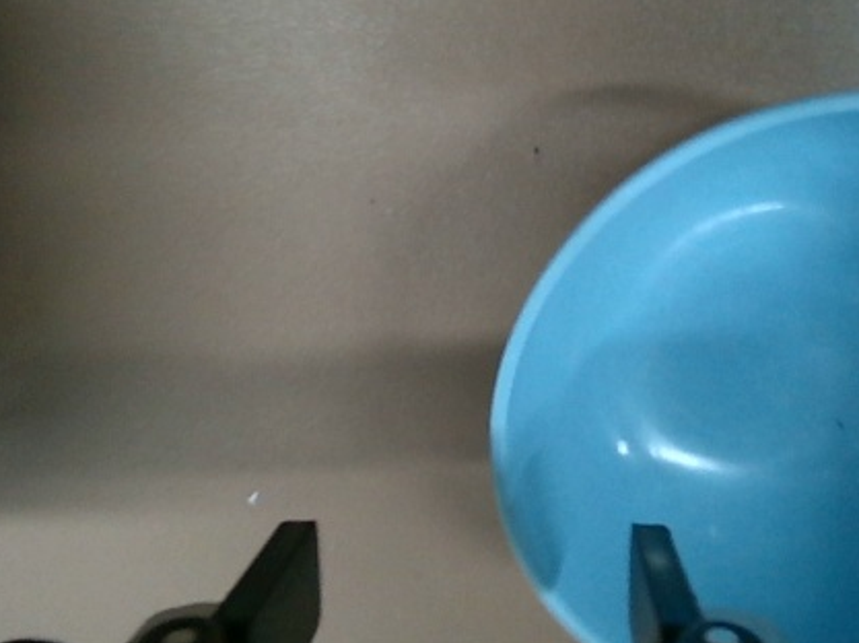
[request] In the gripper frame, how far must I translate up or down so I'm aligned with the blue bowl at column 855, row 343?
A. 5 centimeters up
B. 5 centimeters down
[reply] A
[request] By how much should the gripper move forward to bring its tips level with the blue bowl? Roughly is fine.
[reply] 3 centimeters.
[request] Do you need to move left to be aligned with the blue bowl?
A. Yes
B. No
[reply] B
